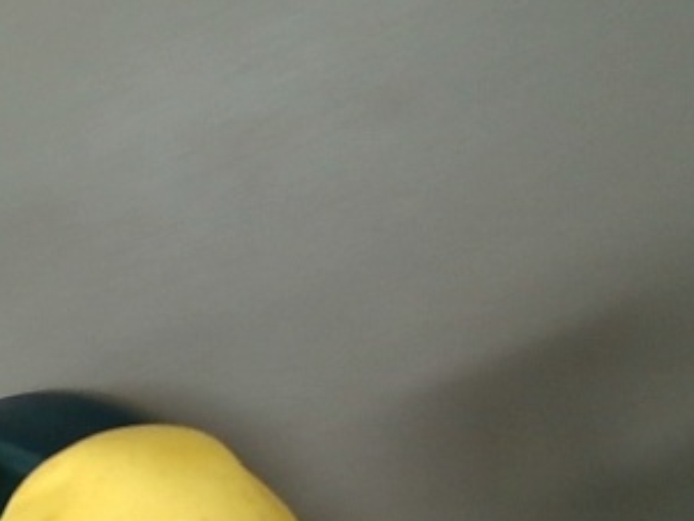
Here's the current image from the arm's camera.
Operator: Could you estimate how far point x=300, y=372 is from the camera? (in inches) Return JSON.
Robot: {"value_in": 12.9}
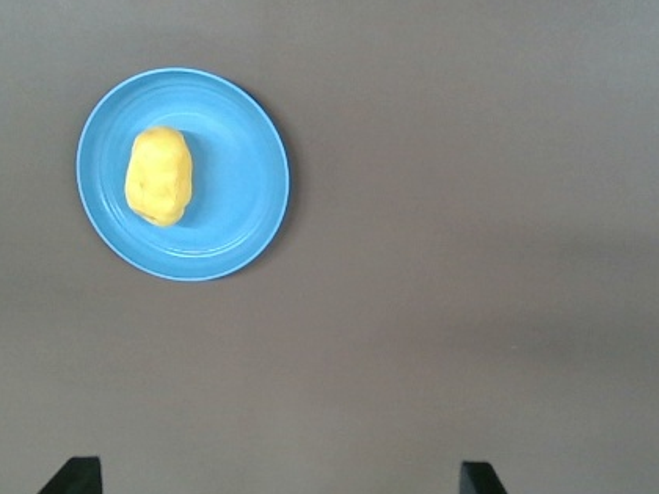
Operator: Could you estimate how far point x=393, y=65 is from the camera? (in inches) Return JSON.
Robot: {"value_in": 21.6}
